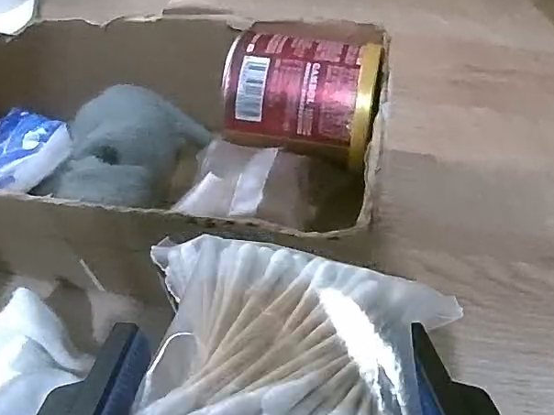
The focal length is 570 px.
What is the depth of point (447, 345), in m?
0.21
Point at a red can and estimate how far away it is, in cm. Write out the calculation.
Pixel: (302, 92)
Opposite edges: (223, 86), (374, 108)
Size in the image = sqrt((374 - 223)^2 + (108 - 86)^2) = 153 px
Physical size: about 6.2 cm
Distance from the camera = focal length * physical size / size in the image = 570 * 6.2 / 153 = 23.1 cm
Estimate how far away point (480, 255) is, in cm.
23.9
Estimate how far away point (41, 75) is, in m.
0.31
